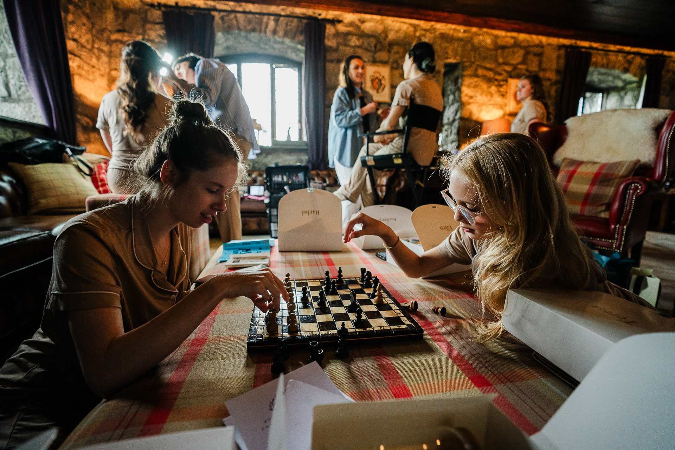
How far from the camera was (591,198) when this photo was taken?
2787 millimetres

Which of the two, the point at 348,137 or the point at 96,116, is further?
the point at 96,116

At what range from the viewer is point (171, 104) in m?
2.26

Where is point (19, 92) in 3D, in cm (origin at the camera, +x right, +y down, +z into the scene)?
(-412, -172, 406)

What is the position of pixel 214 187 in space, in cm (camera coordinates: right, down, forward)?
(-39, -12, 99)

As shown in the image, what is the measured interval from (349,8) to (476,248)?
5.48 meters

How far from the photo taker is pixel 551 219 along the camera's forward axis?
925 mm

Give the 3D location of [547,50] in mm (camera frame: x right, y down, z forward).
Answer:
(4083, -3381, 6070)

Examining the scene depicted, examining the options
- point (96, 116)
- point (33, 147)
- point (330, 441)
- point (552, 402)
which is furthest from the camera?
point (96, 116)

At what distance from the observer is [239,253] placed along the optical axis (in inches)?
63.6

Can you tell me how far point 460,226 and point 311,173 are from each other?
4.40 meters

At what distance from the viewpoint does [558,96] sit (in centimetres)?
627

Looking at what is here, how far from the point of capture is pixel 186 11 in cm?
487

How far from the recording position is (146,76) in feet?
7.34

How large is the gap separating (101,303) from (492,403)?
792 mm

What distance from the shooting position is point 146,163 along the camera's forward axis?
41.3 inches

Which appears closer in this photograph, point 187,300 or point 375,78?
point 187,300

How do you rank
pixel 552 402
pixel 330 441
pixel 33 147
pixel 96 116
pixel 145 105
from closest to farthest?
pixel 330 441 → pixel 552 402 → pixel 145 105 → pixel 33 147 → pixel 96 116

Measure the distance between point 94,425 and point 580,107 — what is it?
937cm

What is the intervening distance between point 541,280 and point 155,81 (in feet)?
8.86

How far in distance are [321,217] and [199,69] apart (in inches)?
84.3

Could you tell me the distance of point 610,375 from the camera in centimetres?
33

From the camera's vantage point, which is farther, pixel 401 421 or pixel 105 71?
pixel 105 71
